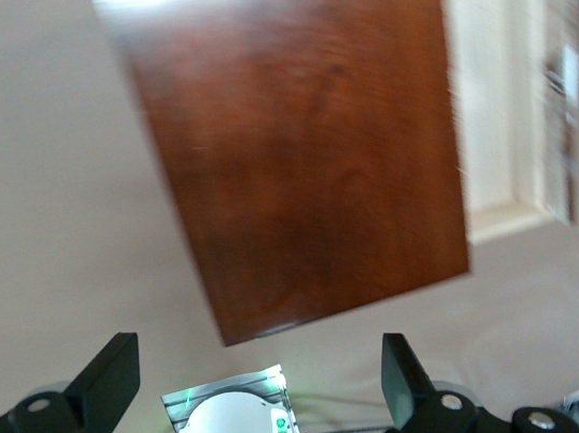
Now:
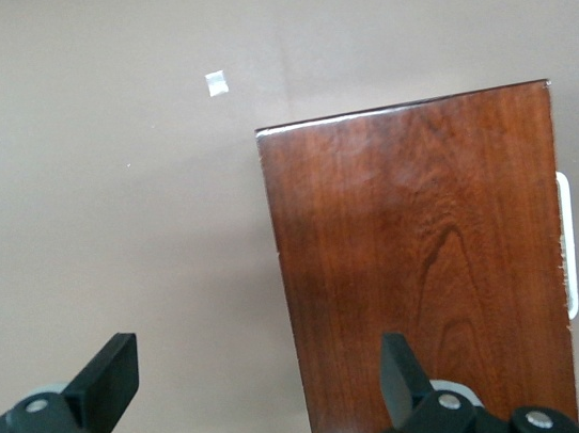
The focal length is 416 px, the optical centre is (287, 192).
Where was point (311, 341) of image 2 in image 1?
[194, 212]
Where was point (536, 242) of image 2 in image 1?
[428, 80]
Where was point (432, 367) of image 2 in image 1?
[329, 226]
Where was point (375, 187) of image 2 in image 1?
[245, 22]
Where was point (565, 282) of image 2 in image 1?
[458, 122]
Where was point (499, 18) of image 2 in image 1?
out of view
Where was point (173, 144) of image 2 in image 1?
[23, 15]
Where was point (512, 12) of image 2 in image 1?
out of view
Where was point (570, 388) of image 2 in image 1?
[463, 231]
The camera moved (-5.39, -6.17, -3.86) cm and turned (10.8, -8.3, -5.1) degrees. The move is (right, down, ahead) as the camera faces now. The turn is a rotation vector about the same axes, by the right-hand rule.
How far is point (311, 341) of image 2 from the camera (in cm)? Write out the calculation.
Same point in image 1: (194, 212)
Lens distortion: small
With the camera's turn undone = (194, 212) rotated by (-10.8, 8.3, 5.1) degrees = (249, 285)
Parallax in x = 249 - 311 = -62 px
Pixels from centre = 249 - 287 = -38 px
Depth = (focal length * move right - pixels from centre * move ahead) / parallax = (416 * (-5.39) - (-38) * (-3.86)) / (-62) = (-2242.24 - 146.68) / (-62) = -2388.92 / (-62) = 38.5 cm
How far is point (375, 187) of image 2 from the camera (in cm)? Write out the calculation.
Same point in image 1: (245, 22)
Lens distortion: small
With the camera's turn undone = (245, 22) rotated by (-10.8, 8.3, 5.1) degrees = (317, 108)
Parallax in y = 108 - 187 = -79 px
Pixels from centre = 108 - 192 = -84 px
Depth = (focal length * move down - pixels from centre * move ahead) / parallax = (416 * (-6.17) - (-84) * (-3.86)) / (-79) = (-2566.72 - 324.24) / (-79) = -2890.96 / (-79) = 36.6 cm
